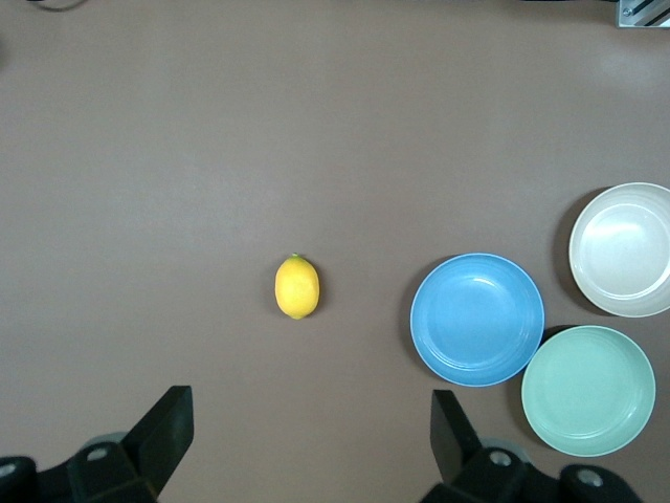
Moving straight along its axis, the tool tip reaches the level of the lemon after 0.393 metres.
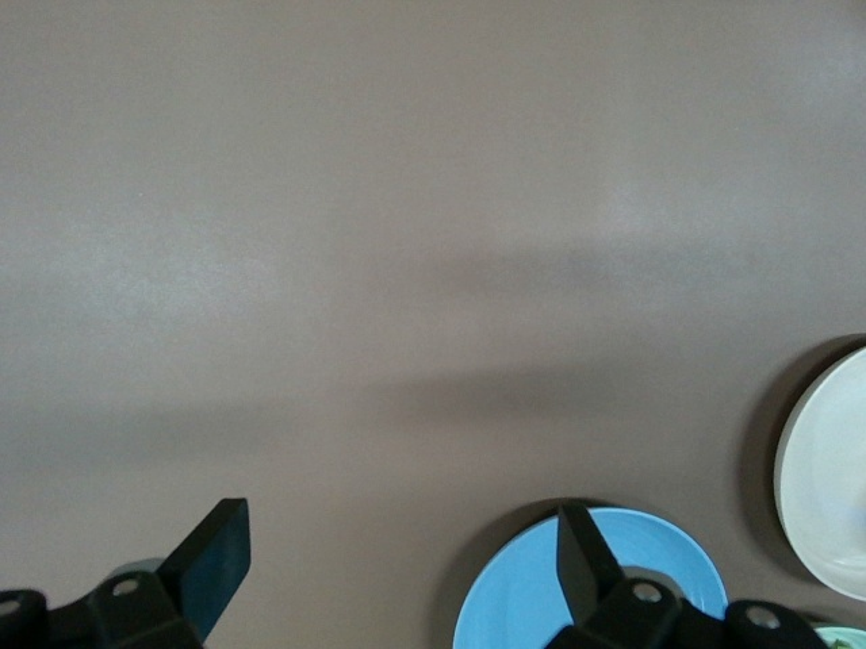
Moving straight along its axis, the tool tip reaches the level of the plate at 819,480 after 0.213 metres.
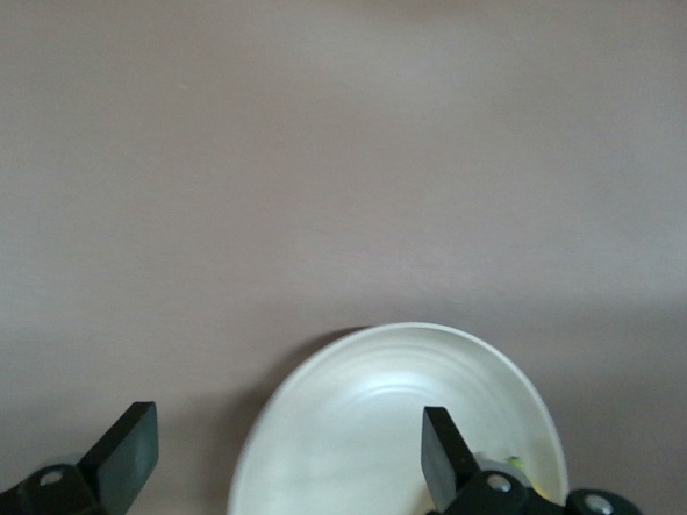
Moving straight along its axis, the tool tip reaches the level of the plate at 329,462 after 0.079 metres.
